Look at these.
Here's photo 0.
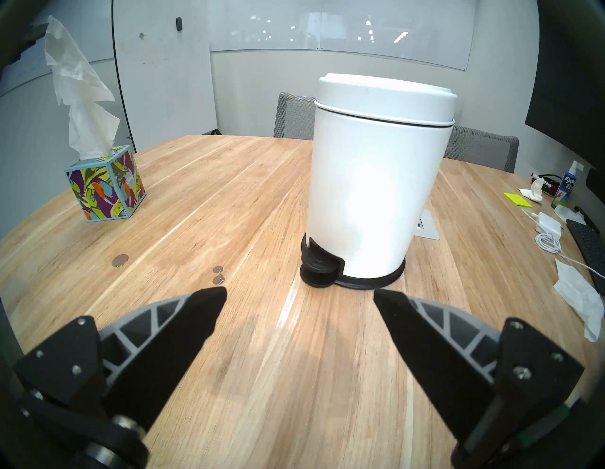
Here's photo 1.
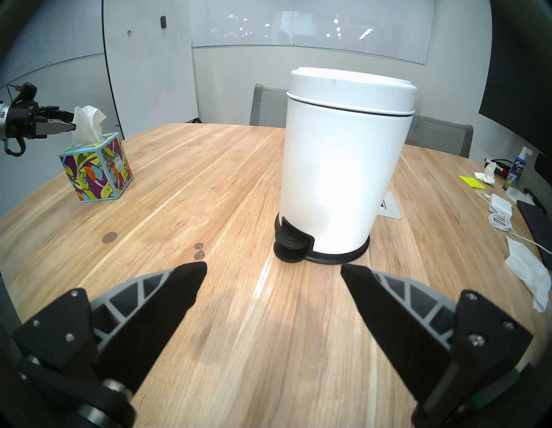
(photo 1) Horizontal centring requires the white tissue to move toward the right.
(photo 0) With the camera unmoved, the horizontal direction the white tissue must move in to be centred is right.
